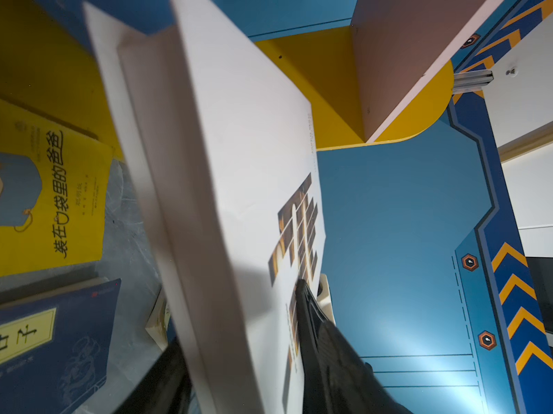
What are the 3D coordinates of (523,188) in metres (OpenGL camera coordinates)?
(1.794, 0.130, -1.843)

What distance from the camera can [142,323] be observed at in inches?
15.22

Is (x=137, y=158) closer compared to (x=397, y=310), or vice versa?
(x=137, y=158)

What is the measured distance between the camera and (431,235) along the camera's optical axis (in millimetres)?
746

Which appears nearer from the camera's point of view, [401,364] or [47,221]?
[47,221]

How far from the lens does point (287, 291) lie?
0.124 meters

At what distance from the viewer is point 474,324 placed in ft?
2.299

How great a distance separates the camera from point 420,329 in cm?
70.5

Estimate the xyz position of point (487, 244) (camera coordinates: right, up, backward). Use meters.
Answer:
(0.615, -0.102, -0.734)

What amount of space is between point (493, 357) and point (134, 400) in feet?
3.099

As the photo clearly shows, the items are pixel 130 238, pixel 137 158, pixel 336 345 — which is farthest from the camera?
pixel 130 238

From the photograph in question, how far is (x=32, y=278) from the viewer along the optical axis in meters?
0.219

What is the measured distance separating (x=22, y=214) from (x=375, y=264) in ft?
2.557

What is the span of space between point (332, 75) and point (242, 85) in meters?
0.373

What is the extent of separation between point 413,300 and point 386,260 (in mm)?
125

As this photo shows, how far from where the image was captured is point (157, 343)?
422 mm

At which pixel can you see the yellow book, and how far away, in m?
[17,200], 0.195 m

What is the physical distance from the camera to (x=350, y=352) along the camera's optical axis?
0.257 feet
